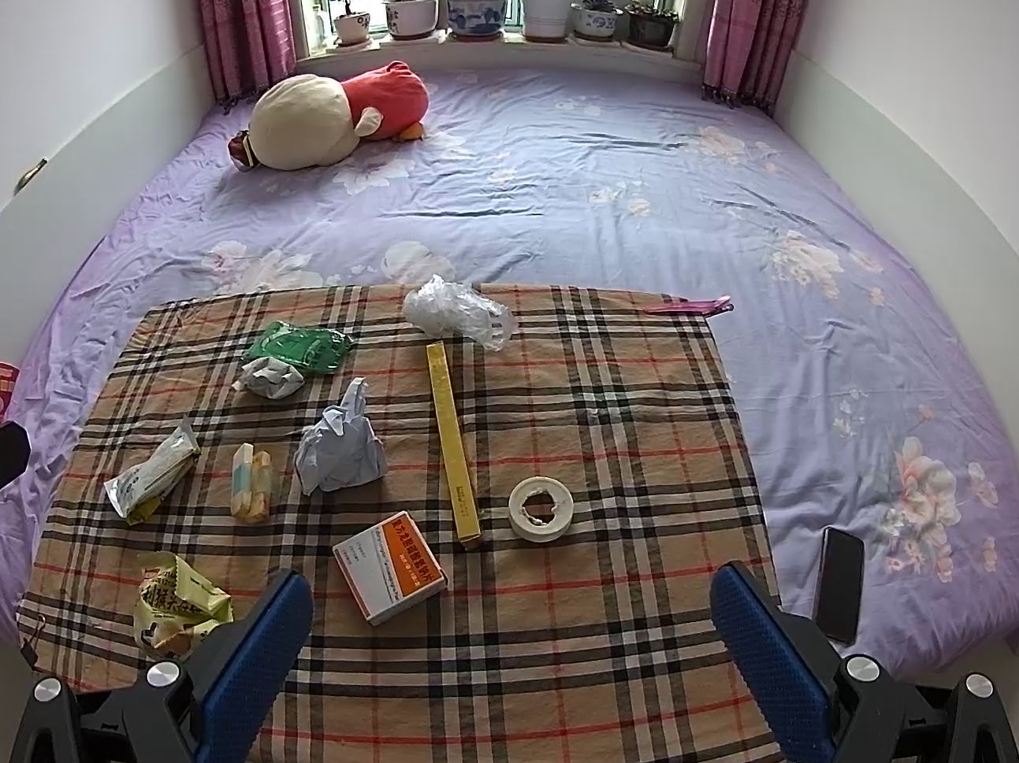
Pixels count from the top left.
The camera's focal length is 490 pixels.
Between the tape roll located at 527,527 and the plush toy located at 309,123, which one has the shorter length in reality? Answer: the tape roll
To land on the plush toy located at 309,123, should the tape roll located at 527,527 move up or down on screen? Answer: up
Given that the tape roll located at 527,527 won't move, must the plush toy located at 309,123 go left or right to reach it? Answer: right
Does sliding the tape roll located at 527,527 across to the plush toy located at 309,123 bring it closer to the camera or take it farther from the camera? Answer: farther
